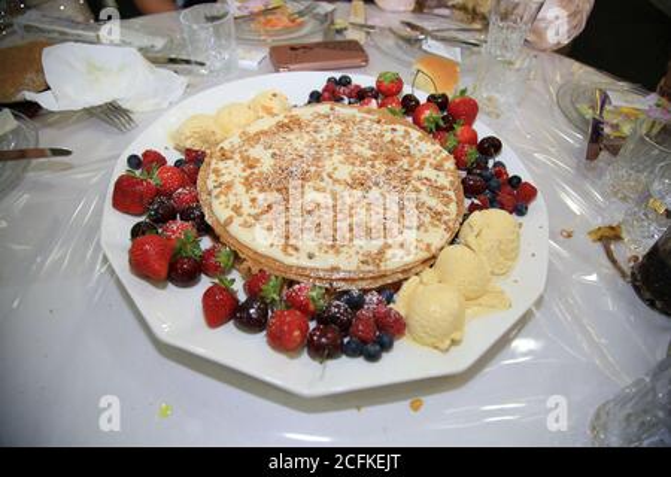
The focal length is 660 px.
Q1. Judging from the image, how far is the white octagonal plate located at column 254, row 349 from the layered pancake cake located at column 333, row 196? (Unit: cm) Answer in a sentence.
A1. The distance separating the white octagonal plate located at column 254, row 349 and the layered pancake cake located at column 333, row 196 is roughly 17.3cm.

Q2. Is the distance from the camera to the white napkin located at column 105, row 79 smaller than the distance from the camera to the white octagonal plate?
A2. no

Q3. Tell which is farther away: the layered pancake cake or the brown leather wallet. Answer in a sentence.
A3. When the layered pancake cake and the brown leather wallet are compared by camera distance, the farther is the brown leather wallet.

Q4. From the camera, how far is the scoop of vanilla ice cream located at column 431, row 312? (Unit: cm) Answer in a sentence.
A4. The distance between the lens and the scoop of vanilla ice cream located at column 431, row 312 is 51.2cm.

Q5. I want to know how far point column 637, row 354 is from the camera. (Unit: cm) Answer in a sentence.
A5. The estimated depth of point column 637, row 354 from the camera is 55.2cm.

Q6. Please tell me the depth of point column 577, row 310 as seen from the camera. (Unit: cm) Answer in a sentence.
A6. The camera is separated from point column 577, row 310 by 57.8cm.

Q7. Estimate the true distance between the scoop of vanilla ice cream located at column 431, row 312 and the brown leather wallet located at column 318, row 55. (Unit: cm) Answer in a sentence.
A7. As the crow flies, the scoop of vanilla ice cream located at column 431, row 312 to the brown leather wallet located at column 318, row 55 is 41.8cm.

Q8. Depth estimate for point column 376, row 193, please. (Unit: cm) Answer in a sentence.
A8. The z-distance from the camera to point column 376, row 193 is 61.8cm.

